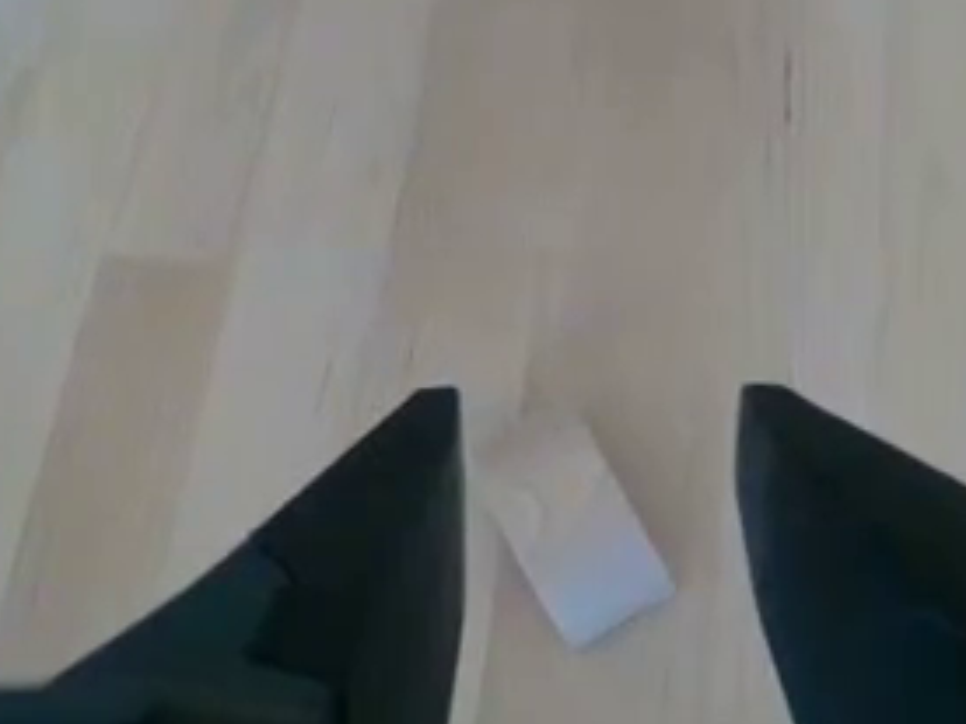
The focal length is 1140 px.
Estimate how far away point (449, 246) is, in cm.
34.3
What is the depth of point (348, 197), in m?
0.36
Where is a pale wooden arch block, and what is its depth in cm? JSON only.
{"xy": [568, 526], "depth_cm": 27.7}
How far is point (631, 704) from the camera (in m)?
0.28
